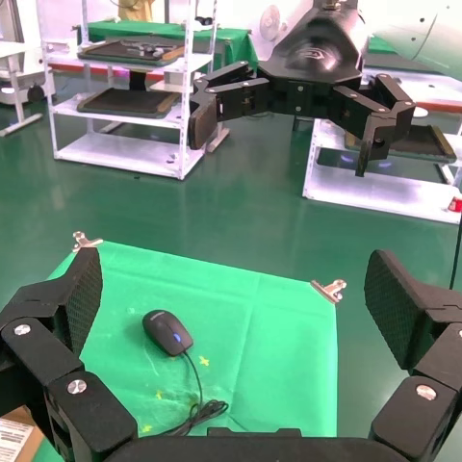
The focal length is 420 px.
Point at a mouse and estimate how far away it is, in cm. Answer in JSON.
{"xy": [166, 331], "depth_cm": 69.4}
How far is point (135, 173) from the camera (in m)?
2.498
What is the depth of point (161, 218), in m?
2.106
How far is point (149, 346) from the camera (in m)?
0.708
